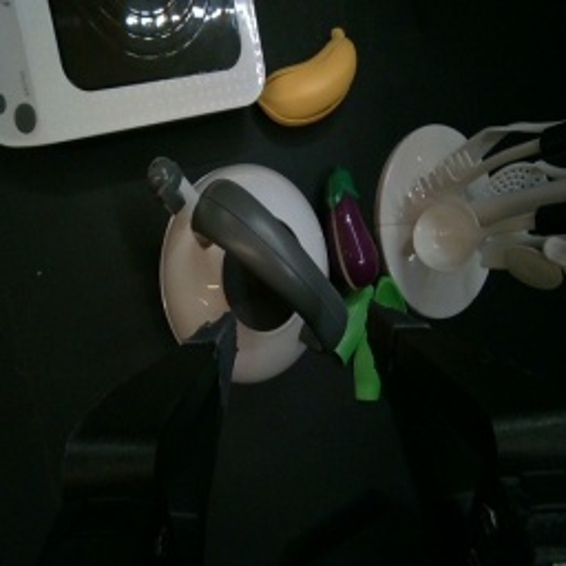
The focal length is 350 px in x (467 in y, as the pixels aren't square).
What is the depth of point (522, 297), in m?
0.407
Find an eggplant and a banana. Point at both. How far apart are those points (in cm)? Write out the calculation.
Eggplant: at (352, 253), depth ≈ 29.3 cm
Banana: at (304, 93), depth ≈ 29.2 cm
Gap across the image ≈ 10.9 cm
Depth gap = 29.3 - 29.2 = 0.1 cm
Total distance = sqrt(gap across the image^2 + depth gap^2) = sqrt(10.9^2 + 0.1^2) = 10.9 cm
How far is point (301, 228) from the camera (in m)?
0.263
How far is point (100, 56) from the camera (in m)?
0.238
